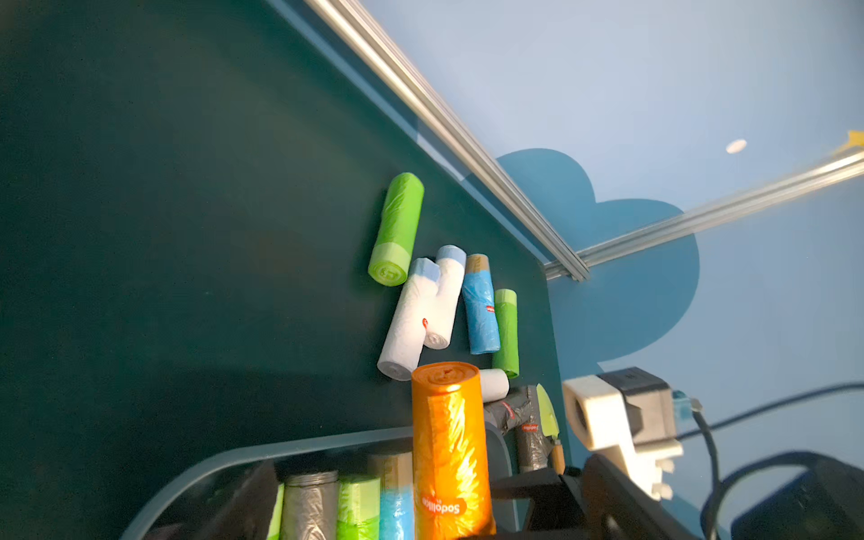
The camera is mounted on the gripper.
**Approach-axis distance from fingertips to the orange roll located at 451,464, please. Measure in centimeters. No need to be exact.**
The approach-axis offset between the TCP and the orange roll located at 451,464 is 3 cm.

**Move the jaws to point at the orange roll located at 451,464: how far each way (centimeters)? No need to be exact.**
In the plane normal to the approach direction, the tool must move to align with the orange roll located at 451,464 by 1 cm right and 5 cm down.

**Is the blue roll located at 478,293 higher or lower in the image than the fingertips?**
In the image, the blue roll located at 478,293 appears higher than the fingertips.

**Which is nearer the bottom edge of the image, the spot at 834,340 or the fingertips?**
The fingertips are closer to the bottom edge than the spot at 834,340.

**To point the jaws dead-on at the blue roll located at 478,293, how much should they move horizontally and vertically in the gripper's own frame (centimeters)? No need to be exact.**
The sideways and vertical offset from the gripper's axis to the blue roll located at 478,293 is 8 cm right and 12 cm down.

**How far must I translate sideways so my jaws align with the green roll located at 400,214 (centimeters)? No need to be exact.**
The left/right gap between the gripper fingers and the green roll located at 400,214 measures 3 cm left.

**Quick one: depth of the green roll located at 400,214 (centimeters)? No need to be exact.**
The distance between the lens and the green roll located at 400,214 is 36 cm.

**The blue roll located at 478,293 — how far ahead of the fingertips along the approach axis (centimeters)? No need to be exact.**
In the pointing direction, the distance still to close between the jaws and the blue roll located at 478,293 is 34 cm.

